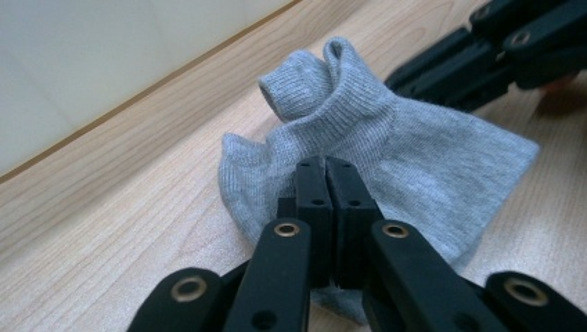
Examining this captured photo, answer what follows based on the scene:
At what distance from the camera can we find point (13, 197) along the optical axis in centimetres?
12.6

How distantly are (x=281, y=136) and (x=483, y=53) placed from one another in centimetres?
7.9

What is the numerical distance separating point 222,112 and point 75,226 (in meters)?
0.081

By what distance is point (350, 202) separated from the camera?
73 millimetres

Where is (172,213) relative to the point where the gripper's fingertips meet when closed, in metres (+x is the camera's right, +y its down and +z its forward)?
(-0.059, 0.012, 0.008)

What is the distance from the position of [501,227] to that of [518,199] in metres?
0.018

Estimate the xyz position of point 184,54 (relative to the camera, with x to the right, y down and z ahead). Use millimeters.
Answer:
(-61, -62, 166)

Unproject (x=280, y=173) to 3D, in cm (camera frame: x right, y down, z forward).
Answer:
(-0.4, 0.2, 9.7)

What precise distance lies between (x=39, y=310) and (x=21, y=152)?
68 millimetres

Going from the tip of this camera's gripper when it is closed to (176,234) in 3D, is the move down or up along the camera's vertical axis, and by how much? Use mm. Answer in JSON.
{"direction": "down", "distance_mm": 19}

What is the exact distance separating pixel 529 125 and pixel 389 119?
0.105 metres

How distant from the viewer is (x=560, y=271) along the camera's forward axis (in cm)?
10.8

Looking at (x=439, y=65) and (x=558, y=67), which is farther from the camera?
(x=439, y=65)

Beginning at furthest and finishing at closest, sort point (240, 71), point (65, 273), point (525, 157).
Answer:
point (240, 71)
point (65, 273)
point (525, 157)

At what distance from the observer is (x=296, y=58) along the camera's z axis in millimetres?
104

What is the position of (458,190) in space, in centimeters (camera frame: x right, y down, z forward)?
(5.0, 0.7, 9.1)

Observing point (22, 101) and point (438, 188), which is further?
point (22, 101)

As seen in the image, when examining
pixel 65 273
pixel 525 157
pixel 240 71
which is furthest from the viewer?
pixel 240 71

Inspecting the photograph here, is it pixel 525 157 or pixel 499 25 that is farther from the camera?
pixel 499 25

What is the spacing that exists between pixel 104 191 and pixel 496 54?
16.4 cm

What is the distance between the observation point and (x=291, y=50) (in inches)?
7.39

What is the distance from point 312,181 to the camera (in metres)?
0.082

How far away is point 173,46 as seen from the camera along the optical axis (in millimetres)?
157

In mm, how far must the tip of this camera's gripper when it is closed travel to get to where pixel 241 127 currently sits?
57

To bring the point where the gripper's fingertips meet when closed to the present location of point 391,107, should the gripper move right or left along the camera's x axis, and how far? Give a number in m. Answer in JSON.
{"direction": "right", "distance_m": 0.022}

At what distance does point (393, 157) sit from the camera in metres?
0.098

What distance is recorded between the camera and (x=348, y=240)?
71 mm
